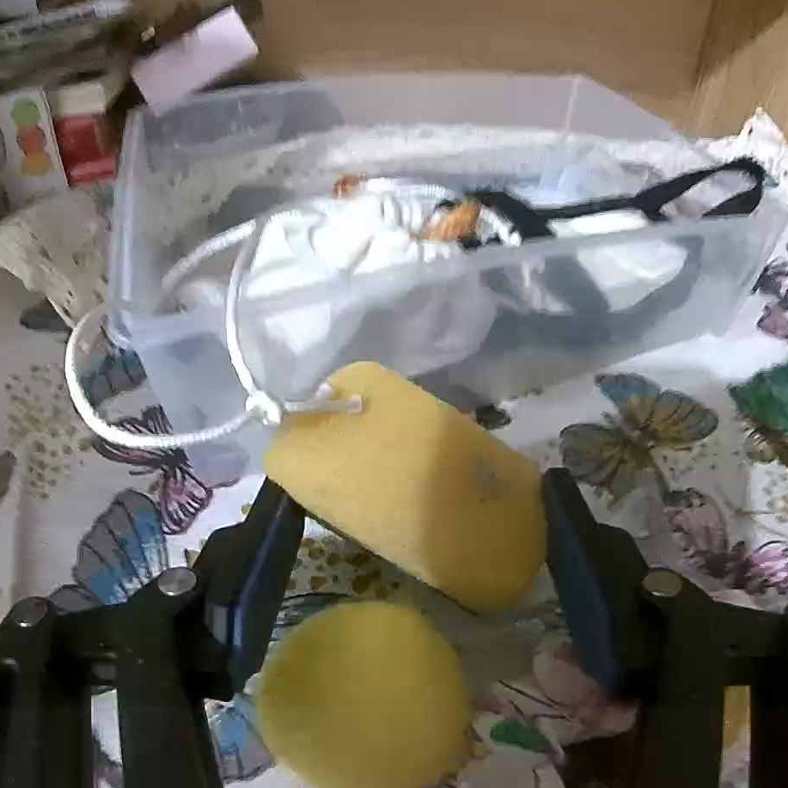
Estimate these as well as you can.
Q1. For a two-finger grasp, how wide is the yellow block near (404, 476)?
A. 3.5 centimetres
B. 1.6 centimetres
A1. A

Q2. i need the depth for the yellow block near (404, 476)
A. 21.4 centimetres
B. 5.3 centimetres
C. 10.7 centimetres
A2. C

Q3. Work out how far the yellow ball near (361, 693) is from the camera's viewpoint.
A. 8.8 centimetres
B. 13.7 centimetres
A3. A

